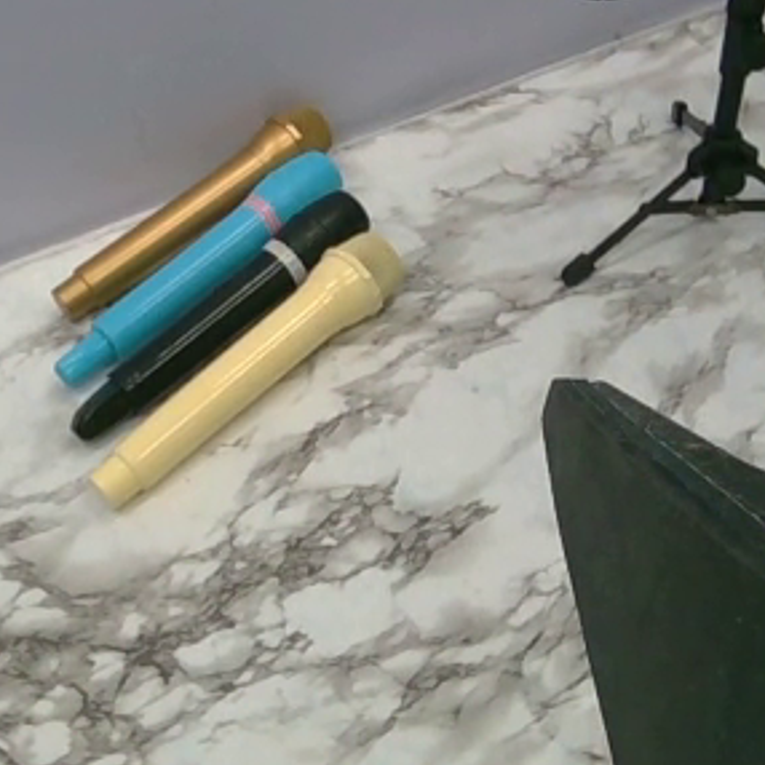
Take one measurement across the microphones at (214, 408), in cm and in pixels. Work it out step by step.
Physical size ≈ 23.0 cm
Edges: (112, 503), (392, 246)
Size in pixels = √((392 - 112)² + (503 - 246)²) = 380 px
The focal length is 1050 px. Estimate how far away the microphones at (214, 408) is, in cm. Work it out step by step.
Distance from the camera = focal length × physical size / size in pixels = 1050 × 23.0 / 380 = 63.6 cm
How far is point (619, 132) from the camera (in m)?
0.770
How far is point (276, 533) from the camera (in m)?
0.573
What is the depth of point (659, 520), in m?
0.107
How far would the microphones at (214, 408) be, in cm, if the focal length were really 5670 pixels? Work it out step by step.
Distance from the camera = focal length × physical size / size in pixels = 5670 × 23.0 / 380 = 343.2 cm
